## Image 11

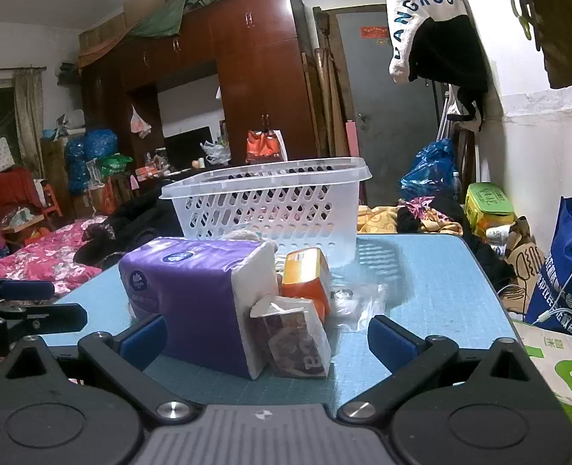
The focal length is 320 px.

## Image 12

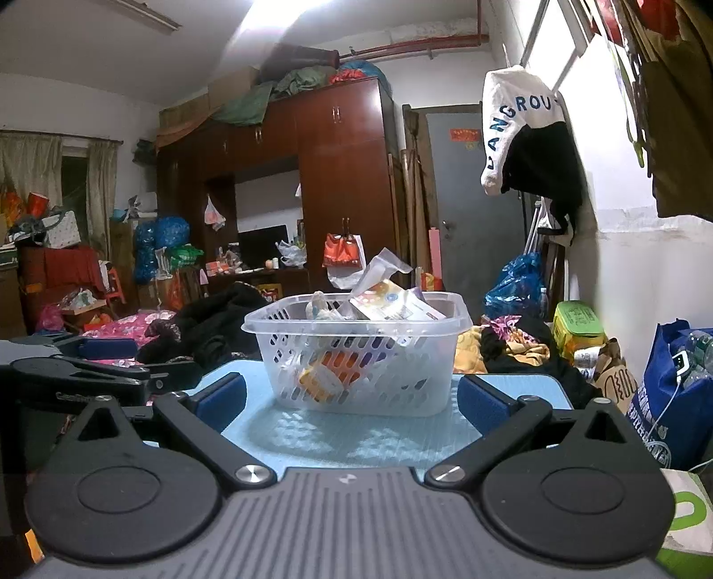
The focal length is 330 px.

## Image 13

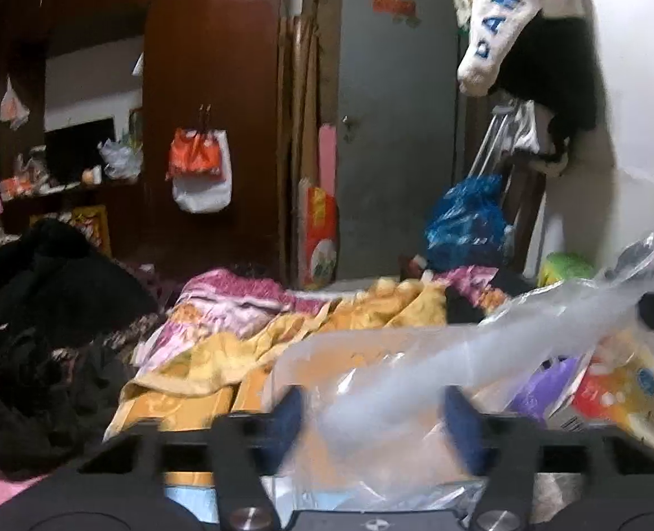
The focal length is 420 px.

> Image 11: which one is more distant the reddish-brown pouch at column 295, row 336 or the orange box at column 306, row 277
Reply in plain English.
Comparing the orange box at column 306, row 277 and the reddish-brown pouch at column 295, row 336, the more distant object is the orange box.
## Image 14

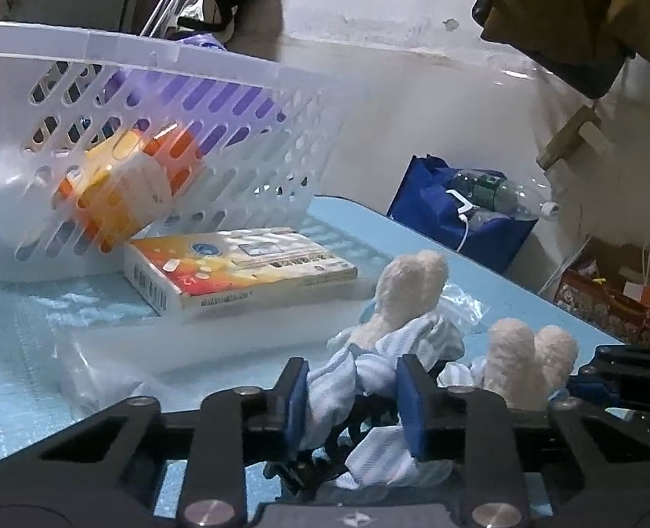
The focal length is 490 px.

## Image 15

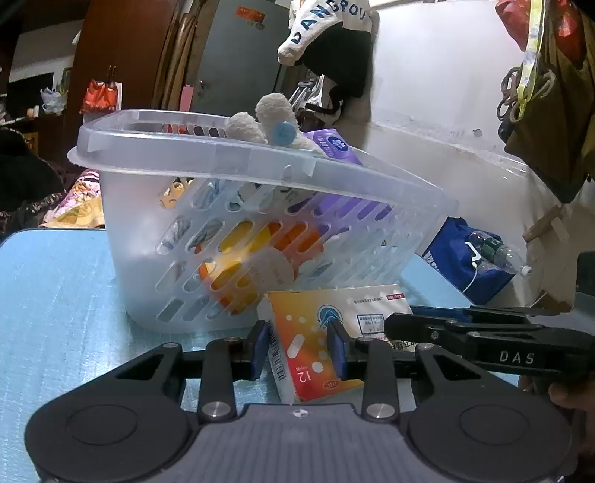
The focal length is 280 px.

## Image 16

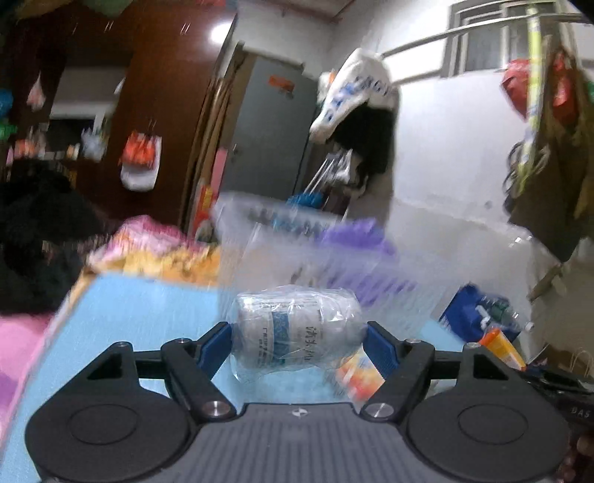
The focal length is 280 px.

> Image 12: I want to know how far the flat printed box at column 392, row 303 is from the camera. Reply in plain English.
The z-distance from the camera to the flat printed box at column 392, row 303 is 0.4 m.
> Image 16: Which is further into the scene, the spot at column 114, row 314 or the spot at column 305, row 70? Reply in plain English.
Looking at the spot at column 114, row 314 and the spot at column 305, row 70, the one further back is the spot at column 305, row 70.
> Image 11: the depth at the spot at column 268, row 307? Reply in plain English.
Measured from the camera, the spot at column 268, row 307 is 0.2 m away.
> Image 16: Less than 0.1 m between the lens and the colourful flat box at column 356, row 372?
No.
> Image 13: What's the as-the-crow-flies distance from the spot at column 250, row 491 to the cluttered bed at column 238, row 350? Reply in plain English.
The spot at column 250, row 491 and the cluttered bed at column 238, row 350 are 0.9 m apart.
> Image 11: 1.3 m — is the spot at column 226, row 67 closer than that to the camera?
No.
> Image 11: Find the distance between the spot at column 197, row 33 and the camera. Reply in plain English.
Relative to the camera, the spot at column 197, row 33 sits at a depth of 2.5 m.
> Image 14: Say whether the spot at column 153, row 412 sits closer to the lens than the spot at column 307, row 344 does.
Yes.
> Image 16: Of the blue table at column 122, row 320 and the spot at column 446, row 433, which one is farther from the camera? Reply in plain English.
Comparing the spot at column 446, row 433 with the blue table at column 122, row 320, the object at greater depth is the blue table at column 122, row 320.
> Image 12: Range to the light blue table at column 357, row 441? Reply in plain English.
The distance from the camera to the light blue table at column 357, row 441 is 0.4 m.
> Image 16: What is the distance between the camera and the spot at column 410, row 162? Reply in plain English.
The distance between the lens and the spot at column 410, row 162 is 1.2 m.
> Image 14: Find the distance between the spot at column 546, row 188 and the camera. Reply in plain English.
The distance between the lens and the spot at column 546, row 188 is 0.8 m.
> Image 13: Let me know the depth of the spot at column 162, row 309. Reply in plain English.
Measured from the camera, the spot at column 162, row 309 is 1.2 m away.
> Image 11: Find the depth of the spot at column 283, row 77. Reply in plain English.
The z-distance from the camera to the spot at column 283, row 77 is 2.4 m.
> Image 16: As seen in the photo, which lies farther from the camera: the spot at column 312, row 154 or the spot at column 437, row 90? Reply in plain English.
Given the spot at column 312, row 154 and the spot at column 437, row 90, the farther one from the lens is the spot at column 312, row 154.
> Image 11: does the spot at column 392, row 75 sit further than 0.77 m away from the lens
Yes.
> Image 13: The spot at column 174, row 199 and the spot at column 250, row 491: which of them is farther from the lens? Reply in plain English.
Comparing the spot at column 174, row 199 with the spot at column 250, row 491, the object at greater depth is the spot at column 174, row 199.
